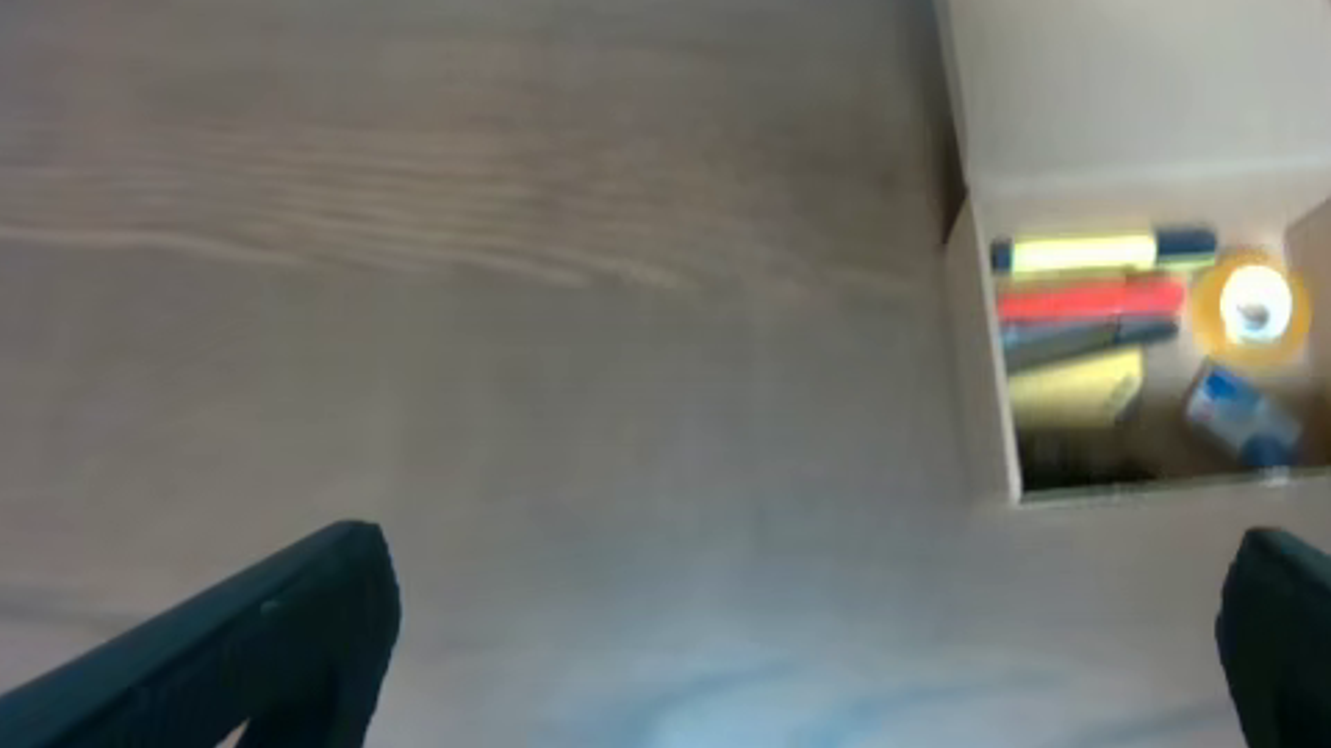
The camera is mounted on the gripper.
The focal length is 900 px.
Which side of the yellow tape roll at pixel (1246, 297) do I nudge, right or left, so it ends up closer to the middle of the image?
right

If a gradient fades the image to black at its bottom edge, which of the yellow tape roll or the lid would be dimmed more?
the yellow tape roll

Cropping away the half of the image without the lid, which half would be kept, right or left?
right

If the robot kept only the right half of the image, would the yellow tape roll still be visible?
yes

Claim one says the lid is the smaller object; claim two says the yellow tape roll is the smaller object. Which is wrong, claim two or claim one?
claim one

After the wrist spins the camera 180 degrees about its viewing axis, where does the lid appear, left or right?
left

